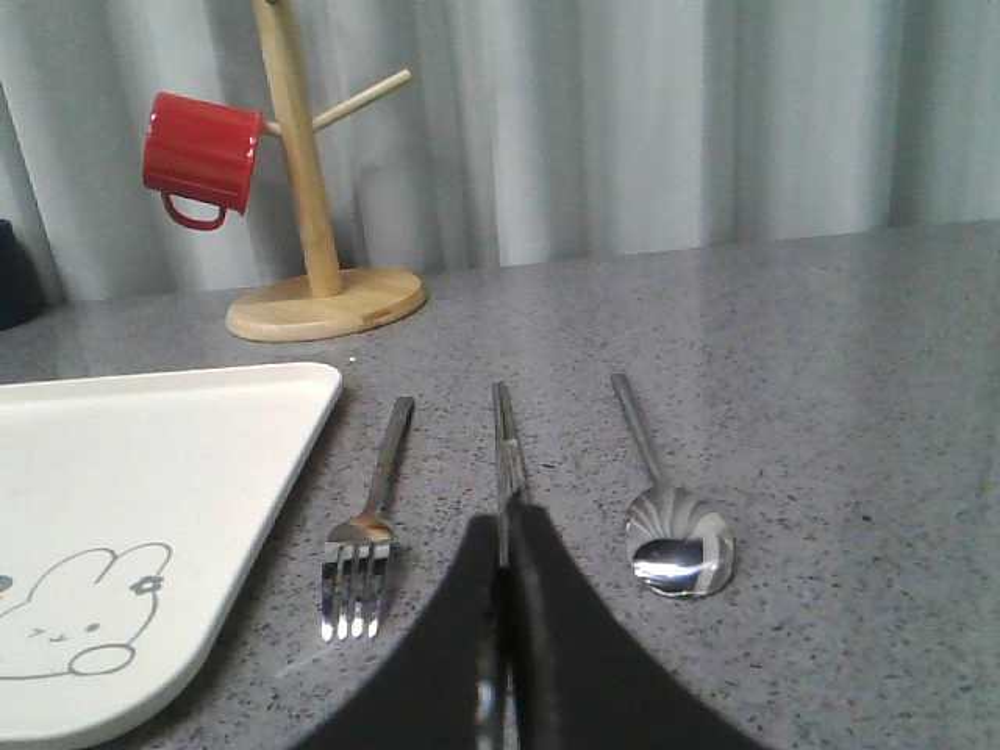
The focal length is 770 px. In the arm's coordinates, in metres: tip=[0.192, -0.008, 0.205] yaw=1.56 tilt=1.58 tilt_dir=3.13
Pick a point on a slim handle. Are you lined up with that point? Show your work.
Slim handle: pixel (619, 382)
Spot straight below the gripper: below the image
Gap right in the image ≈ 0.050 m
Gap up in the image ≈ 0.285 m
Image right, in the arm's axes = (cos(yaw), sin(yaw)) = (cos(1.56), sin(1.56)) = (0.011, 1.000)
Image up, in the arm's axes = (-sin(yaw), cos(yaw)) = (-1.000, 0.011)
Move = gap right · image right + gap up · image up = 0.050 · (0.011, 1.000) + 0.285 · (-1.000, 0.011) = (-0.284, 0.053) m
New position = tip + move = (0.192, -0.008) + (-0.284, 0.053) = (-0.092, 0.045) m
Length of the move = √((-0.284)² + 0.053²) = 0.289 m
Lined up (within 0.02 m)? 0.289 ≥ 0.02, so no
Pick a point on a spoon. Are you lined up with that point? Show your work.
Spoon: pixel (678, 542)
Spot straight below the gripper: below the image
Gap right in the image ≈ 0.050 m
Gap up in the image ≈ 0.131 m
Image right, in the arm's axes = (cos(yaw), sin(yaw)) = (cos(1.56), sin(1.56)) = (0.011, 1.000)
Image up, in the arm's axes = (-sin(yaw), cos(yaw)) = (-1.000, 0.011)
Move = gap right · image right + gap up · image up = 0.050 · (0.011, 1.000) + 0.131 · (-1.000, 0.011) = (-0.130, 0.051) m
New position = tip + move = (0.192, -0.008) + (-0.130, 0.051) = (0.062, 0.043) m
Length of the move = √((-0.130)² + 0.051²) = 0.140 m
Lined up (within 0.02 m)? 0.140 ≥ 0.02, so no
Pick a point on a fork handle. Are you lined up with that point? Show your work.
Fork handle: pixel (403, 405)
Spot straight below the gripper: below the image
Gap right in the image ≈ -0.066 m
Gap up in the image ≈ 0.278 m
Image right, in the arm's axes = (cos(yaw), sin(yaw)) = (cos(1.56), sin(1.56)) = (0.011, 1.000)
Image up, in the arm's axes = (-sin(yaw), cos(yaw)) = (-1.000, 0.011)
Move = gap right · image right + gap up · image up = -0.066 · (0.011, 1.000) + 0.278 · (-1.000, 0.011) = (-0.279, -0.063) m
New position = tip + move = (0.192, -0.008) + (-0.279, -0.063) = (-0.087, -0.071) m
Length of the move = √((-0.279)² + (-0.063)²) = 0.286 m
Lined up (within 0.02 m)? 0.286 ≥ 0.02, so no
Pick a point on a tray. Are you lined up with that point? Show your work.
Tray: pixel (147, 483)
Spot straight below the gripper: below the image
Gap right in the image ≈ -0.177 m
Gap up in the image ≈ 0.216 m
Image right, in the arm's axes = (cos(yaw), sin(yaw)) = (cos(1.56), sin(1.56)) = (0.011, 1.000)
Image up, in the arm's axes = (-sin(yaw), cos(yaw)) = (-1.000, 0.011)
Move = gap right · image right + gap up · image up = -0.177 · (0.011, 1.000) + 0.216 · (-1.000, 0.011) = (-0.218, -0.175) m
New position = tip + move = (0.192, -0.008) + (-0.218, -0.175) = (-0.026, -0.183) m
Length of the move = √((-0.218)² + (-0.175)²) = 0.280 m
Lined up (within 0.02 m)? 0.280 ≥ 0.02, so no
